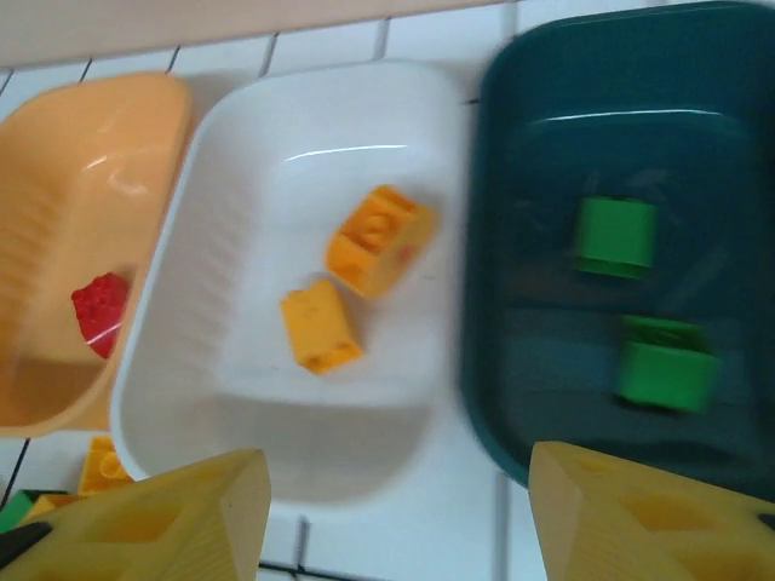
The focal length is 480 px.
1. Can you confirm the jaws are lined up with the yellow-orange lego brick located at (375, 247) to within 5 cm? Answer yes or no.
Yes.
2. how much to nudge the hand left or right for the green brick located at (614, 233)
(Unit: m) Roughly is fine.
Right: 0.12 m.
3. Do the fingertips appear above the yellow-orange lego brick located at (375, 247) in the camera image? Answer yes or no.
No.
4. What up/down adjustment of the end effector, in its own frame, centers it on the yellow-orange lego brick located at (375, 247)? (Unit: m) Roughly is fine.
Down: 0.02 m.
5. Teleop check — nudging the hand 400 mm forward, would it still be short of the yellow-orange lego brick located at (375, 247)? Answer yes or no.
No.
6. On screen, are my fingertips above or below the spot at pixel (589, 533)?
Above.
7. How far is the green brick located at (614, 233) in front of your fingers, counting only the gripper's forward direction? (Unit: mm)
About 173 mm.
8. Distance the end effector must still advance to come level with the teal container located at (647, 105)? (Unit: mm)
About 240 mm.
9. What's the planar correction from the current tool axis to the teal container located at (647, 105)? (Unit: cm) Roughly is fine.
Right: 15 cm; up: 5 cm.
